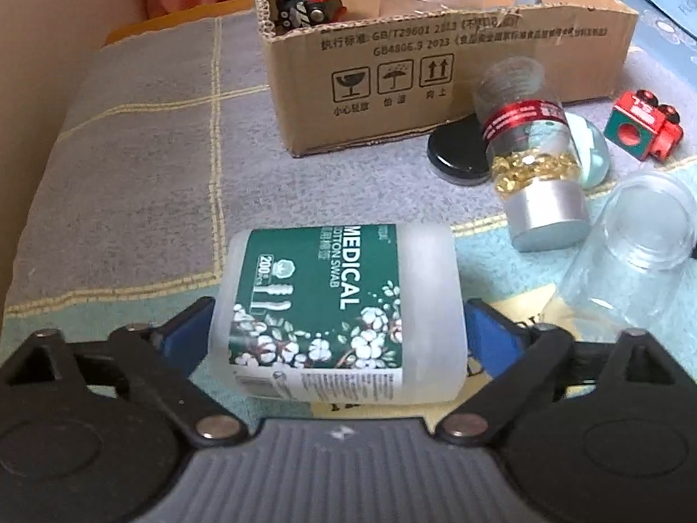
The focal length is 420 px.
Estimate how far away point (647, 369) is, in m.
0.072
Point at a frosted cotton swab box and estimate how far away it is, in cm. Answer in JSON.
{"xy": [341, 316], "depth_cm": 12.9}
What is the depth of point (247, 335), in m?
0.128
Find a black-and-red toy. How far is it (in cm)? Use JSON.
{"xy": [310, 5], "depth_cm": 28.6}
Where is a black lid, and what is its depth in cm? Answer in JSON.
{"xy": [457, 155], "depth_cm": 22.1}
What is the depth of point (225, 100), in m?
0.281
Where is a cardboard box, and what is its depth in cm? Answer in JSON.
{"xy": [437, 73], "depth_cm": 21.9}
